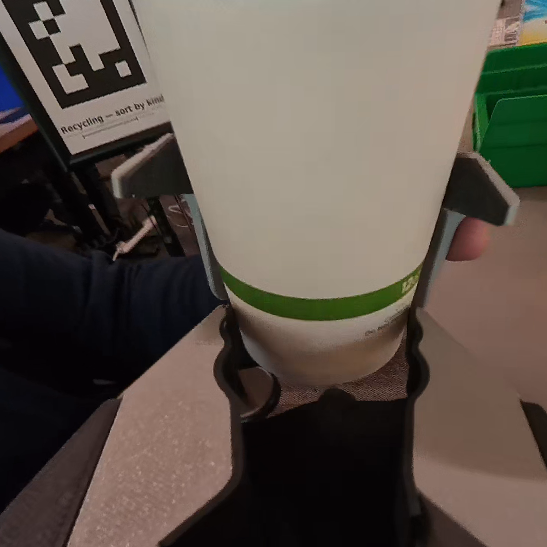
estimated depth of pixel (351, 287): 10.3cm
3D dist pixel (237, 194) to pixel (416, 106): 4.0cm
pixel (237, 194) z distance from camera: 9.5cm
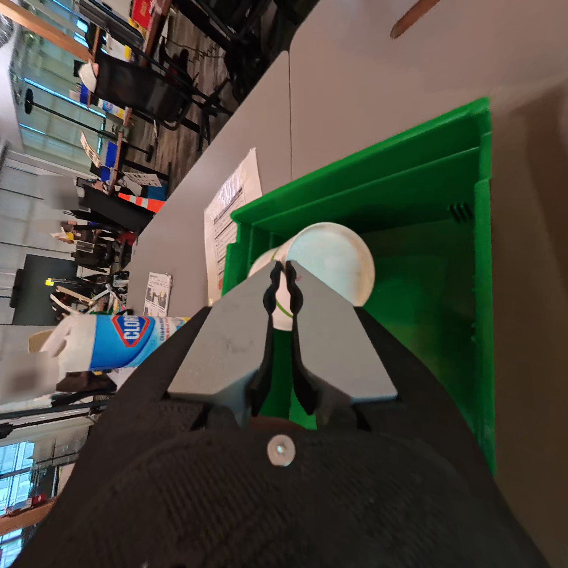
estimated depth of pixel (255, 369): 7.1cm
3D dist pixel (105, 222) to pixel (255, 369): 440.4cm
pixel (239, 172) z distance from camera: 47.1cm
